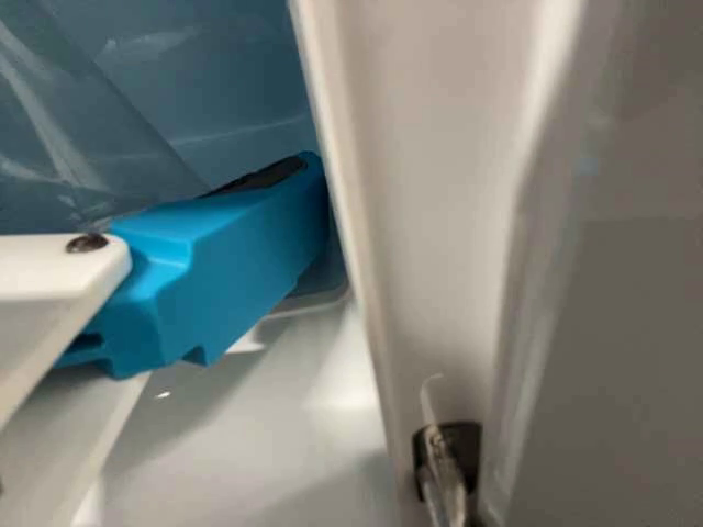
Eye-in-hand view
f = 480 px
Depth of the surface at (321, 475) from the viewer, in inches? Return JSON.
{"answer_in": 5.0}
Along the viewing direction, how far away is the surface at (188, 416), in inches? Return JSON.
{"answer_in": 5.6}
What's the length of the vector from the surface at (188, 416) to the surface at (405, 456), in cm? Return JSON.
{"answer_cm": 8.1}
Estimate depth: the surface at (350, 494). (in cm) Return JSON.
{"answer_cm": 12.2}
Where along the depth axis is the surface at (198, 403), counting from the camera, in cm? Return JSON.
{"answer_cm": 14.6}
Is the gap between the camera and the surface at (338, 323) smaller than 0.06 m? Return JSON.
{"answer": false}
